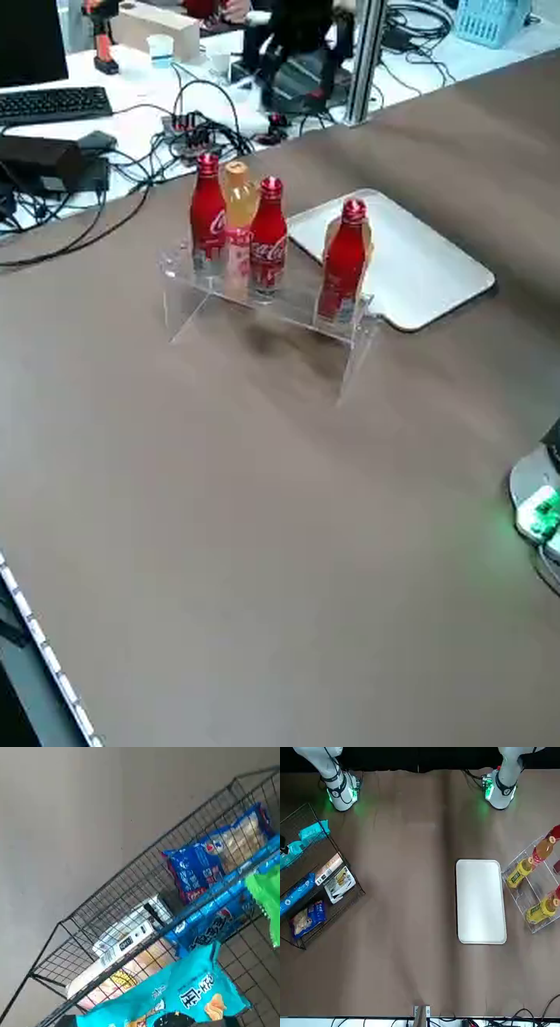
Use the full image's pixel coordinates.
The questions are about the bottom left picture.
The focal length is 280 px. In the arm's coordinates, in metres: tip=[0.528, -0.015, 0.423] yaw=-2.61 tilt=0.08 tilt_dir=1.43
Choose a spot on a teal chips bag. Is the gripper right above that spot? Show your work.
Teal chips bag: at (167, 1012)
Going straight down, the gripper lands at: (157, 989)
Gap right in the image ≈ 0.008 m
Gap up in the image ≈ -0.007 m
Image right, in the arm's axes = (cos(yaw), sin(yaw)) = (cos(-2.61), sin(-2.61)) = (-0.862, -0.507)
Image up, in the arm's axes = (-sin(yaw), cos(yaw)) = (0.507, -0.862)
Move = gap right × image right + gap up × image up = 0.008 × (-0.862, -0.507) + (-0.007) × (0.507, -0.862) = (-0.010, 0.002) m
New position = tip + move = (0.528, -0.015) + (-0.010, 0.002) = (0.518, -0.013) m
Length of the move = √((-0.010)² + 0.002²) = 0.010 m
Lined up (within 0.02 m)? 0.010 < 0.02, so yes
